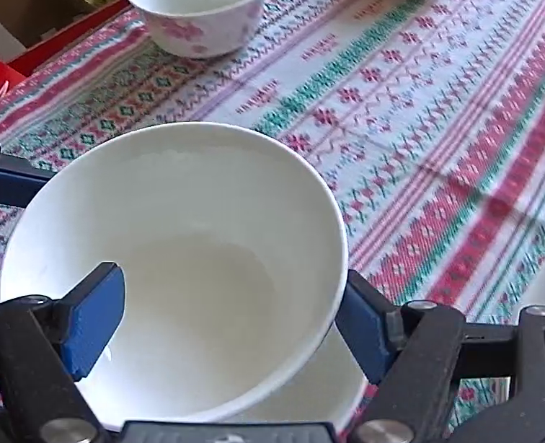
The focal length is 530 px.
Query: depth of the large white bowl located at (x=174, y=272)
[inches]
Result: 7.2
Query: depth of the spot at pixel (x=447, y=197)
[inches]
Result: 11.7
Query: depth of the spot at pixel (x=45, y=117)
[inches]
Result: 14.4
Query: depth of the spot at pixel (x=12, y=8)
[inches]
Result: 39.1
Query: depth of the spot at pixel (x=164, y=251)
[inches]
Result: 7.2
Query: depth of the spot at pixel (x=403, y=179)
[inches]
Result: 12.2
Query: I'd like the distance from the camera to the spot at pixel (x=442, y=234). [inches]
Result: 11.2
Query: Estimate the distance that separates the spot at pixel (x=403, y=179) and the spot at pixel (x=442, y=234). [inches]
Result: 1.7
